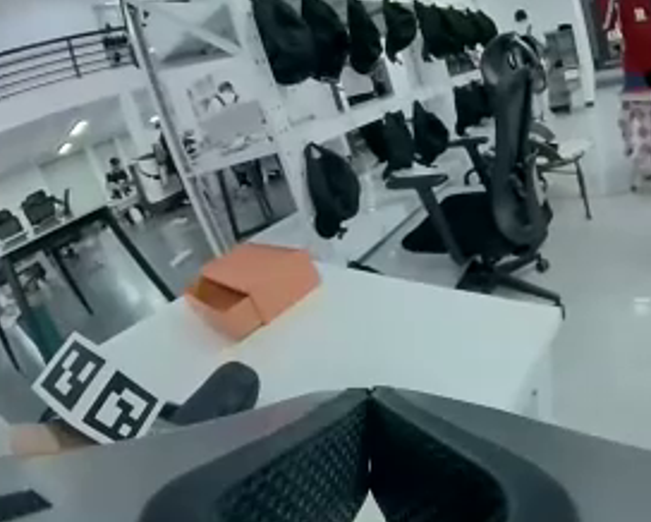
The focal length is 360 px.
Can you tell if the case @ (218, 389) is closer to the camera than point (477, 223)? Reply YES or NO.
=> YES
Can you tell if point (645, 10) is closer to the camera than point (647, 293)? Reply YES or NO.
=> NO
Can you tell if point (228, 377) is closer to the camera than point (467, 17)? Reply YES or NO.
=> YES
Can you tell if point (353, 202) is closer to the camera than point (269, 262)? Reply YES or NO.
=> NO
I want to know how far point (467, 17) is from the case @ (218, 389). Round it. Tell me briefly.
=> roughly 197 cm
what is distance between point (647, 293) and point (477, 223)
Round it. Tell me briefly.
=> approx 83 cm
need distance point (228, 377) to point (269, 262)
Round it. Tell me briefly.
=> Looks like 30 cm.
